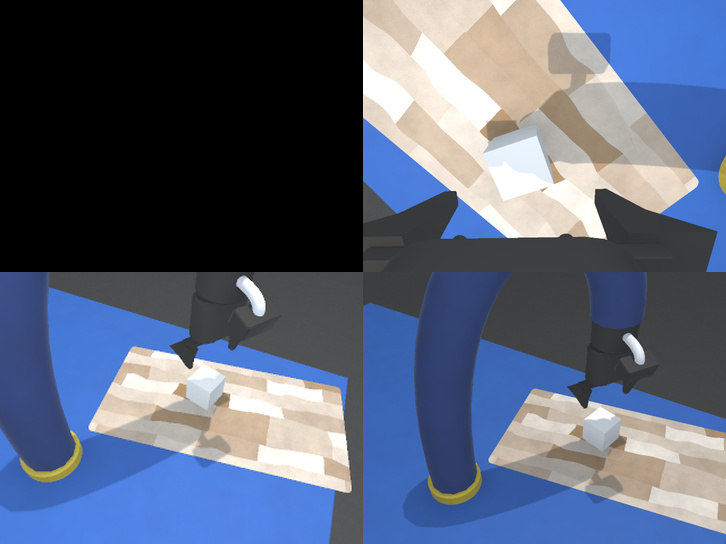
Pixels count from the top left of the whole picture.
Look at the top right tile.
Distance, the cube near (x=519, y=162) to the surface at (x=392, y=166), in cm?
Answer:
16.0
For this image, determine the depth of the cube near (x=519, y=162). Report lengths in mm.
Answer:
176
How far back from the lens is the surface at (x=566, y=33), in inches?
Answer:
7.7
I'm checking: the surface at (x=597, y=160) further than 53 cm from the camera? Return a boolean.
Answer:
false
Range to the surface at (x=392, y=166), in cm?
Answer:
22.4
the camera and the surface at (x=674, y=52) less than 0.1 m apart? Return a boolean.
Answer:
false
